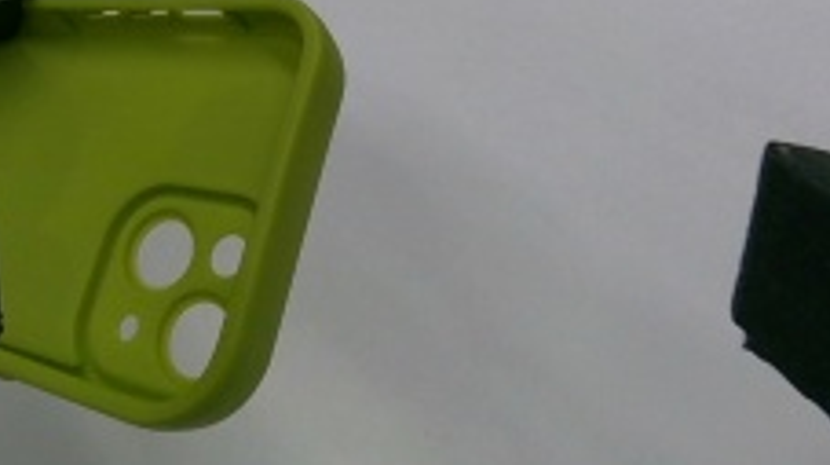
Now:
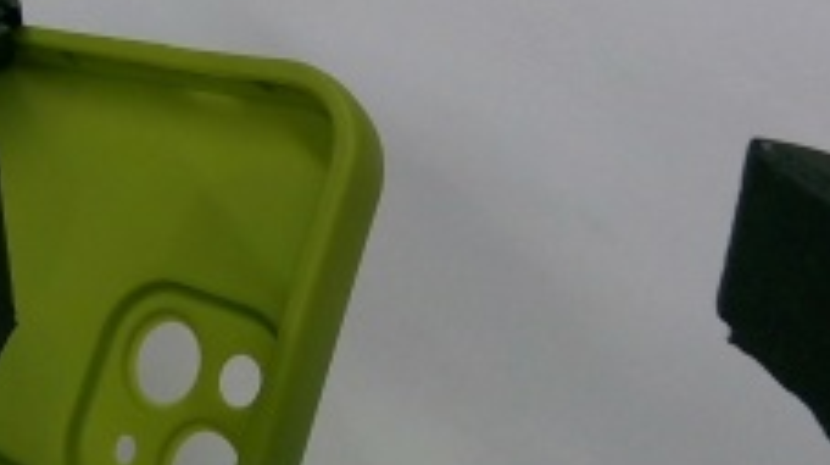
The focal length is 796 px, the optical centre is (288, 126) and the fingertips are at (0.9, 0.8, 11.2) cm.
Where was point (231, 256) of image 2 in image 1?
[218, 158]
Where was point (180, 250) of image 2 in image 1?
[174, 159]
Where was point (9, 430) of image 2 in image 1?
[26, 328]
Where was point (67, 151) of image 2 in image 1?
[72, 94]
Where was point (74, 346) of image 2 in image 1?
[81, 252]
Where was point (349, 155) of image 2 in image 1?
[314, 60]
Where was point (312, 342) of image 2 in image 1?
[285, 224]
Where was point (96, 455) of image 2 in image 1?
[103, 336]
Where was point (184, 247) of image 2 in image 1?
[177, 156]
